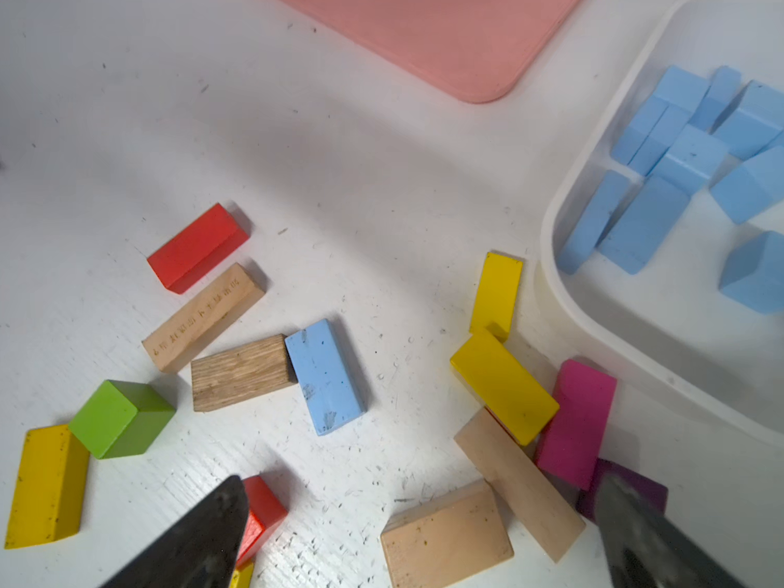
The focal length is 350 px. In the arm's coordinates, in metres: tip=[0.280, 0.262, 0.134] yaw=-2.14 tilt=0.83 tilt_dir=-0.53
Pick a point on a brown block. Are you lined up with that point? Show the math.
Brown block: at (443, 540)
Where the gripper would land, going straight down: (432, 462)
Error right in the picture ~ 0.005 m
Error up in the picture ~ -0.030 m
Picture right, in the arm's axes = (cos(yaw), sin(yaw)) = (cos(-2.14), sin(-2.14)) = (-0.539, -0.842)
Picture up, in the arm's axes = (-sin(yaw), cos(yaw)) = (0.842, -0.539)
Move = error right * picture right + error up * picture up = 0.005 * (-0.539, -0.842) + (-0.030) * (0.842, -0.539) = (-0.028, 0.012) m
Goal = tip + move = (0.280, 0.262) + (-0.028, 0.012) = (0.252, 0.274) m
Distance to move = sqrt((-0.028)**2 + 0.012**2) = 0.030 m
Lined up (within 0.02 m)? 0.030 >= 0.02, so no
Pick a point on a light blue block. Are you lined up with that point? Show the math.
Light blue block: at (637, 235)
Where the gripper would land, going straight down: (432, 462)
Error right in the picture ~ 0.133 m
Error up in the picture ~ 0.126 m
Picture right, in the arm's axes = (cos(yaw), sin(yaw)) = (cos(-2.14), sin(-2.14)) = (-0.539, -0.842)
Picture up, in the arm's axes = (-sin(yaw), cos(yaw)) = (0.842, -0.539)
Move = error right * picture right + error up * picture up = 0.133 * (-0.539, -0.842) + 0.126 * (0.842, -0.539) = (0.034, -0.180) m
Goal = tip + move = (0.280, 0.262) + (0.034, -0.180) = (0.314, 0.082) m
Distance to move = sqrt(0.034**2 + (-0.180)**2) = 0.183 m
Lined up (within 0.02 m)? 0.183 >= 0.02, so no
